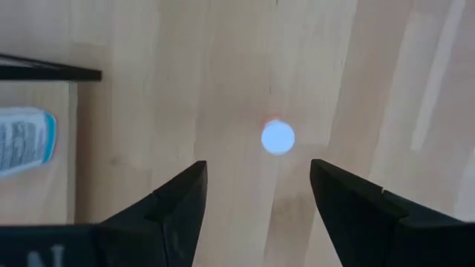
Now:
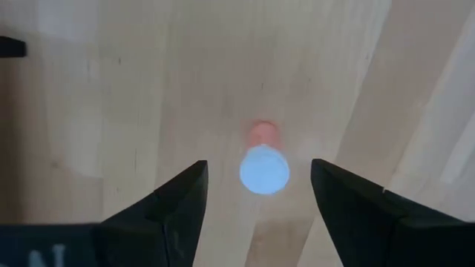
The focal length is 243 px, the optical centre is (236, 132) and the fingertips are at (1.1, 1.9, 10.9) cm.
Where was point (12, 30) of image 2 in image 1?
[95, 63]
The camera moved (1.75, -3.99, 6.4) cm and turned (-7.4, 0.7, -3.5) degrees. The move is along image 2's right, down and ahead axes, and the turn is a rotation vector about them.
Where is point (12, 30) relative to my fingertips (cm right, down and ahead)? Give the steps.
Match in image 1: (95, 63)
Lens distortion: small
Without the rotation = (95, 63) rotated by (7.4, -0.7, 3.5) degrees = (90, 18)
Parallax in x = 90 − 12 = 78 px
Pixels from centre = 90 − 236 = -146 px
Depth = (focal length × move right − pixels from centre × move ahead) / parallax = (243 × 1.75 − (-146) × 6.4) / 78 = (425.25 − (-934.4)) / 78 = 1359.65 / 78 = 17.4 cm
Right of the camera ≈ -16.2 cm
Down from the camera ≈ -7.4 cm
From the fingertips = (right, down, depth) − fingertips = (-16.2, -7.4, 17.4) − (1.1, 1.9, 10.9) = (-17.3, -9.3, 6.5) cm
Between the fingers? no
